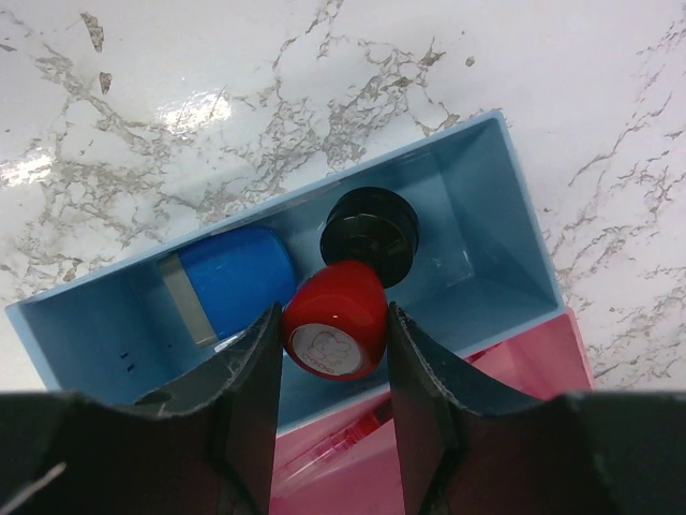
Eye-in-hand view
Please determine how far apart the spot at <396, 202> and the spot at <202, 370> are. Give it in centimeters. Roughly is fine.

11 centimeters

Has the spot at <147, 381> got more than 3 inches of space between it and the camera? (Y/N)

Y

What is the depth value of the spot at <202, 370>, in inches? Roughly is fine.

4 inches

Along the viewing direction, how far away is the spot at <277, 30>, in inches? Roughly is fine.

7 inches

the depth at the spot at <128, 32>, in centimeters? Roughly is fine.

18 centimeters

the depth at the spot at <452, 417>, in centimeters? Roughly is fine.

6 centimeters

